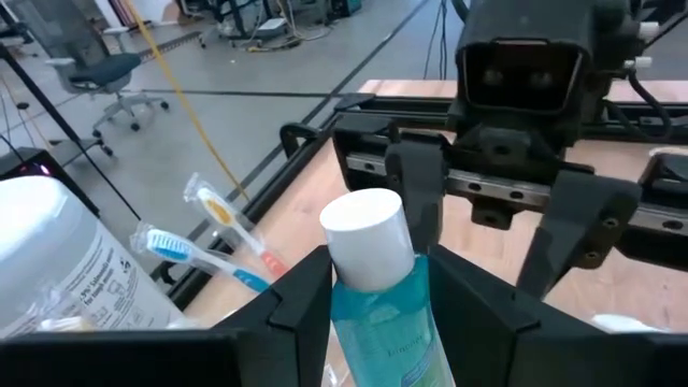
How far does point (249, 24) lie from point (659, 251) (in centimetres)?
492.7

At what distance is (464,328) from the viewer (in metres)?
0.078

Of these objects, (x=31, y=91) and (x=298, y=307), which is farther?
(x=31, y=91)

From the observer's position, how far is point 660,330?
26.8cm

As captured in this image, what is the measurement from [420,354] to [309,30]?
4.689 meters

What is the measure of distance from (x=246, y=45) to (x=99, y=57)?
174.7 cm

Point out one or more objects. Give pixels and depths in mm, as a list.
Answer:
- white cap (366,224): 85 mm

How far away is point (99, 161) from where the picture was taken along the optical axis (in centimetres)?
268.3

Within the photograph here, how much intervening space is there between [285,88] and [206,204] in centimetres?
301.3

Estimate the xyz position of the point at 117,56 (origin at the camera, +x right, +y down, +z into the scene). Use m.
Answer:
(-1.957, -1.201, 2.943)

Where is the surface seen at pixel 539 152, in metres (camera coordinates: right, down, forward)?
(0.088, -0.021, 0.159)

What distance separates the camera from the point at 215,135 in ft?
8.606

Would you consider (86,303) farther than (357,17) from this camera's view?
No

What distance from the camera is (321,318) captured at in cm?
8.2

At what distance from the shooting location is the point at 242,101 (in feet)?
9.953

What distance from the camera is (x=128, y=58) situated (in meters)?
2.938

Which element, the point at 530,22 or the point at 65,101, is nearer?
the point at 530,22

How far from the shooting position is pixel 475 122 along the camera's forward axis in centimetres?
17.1
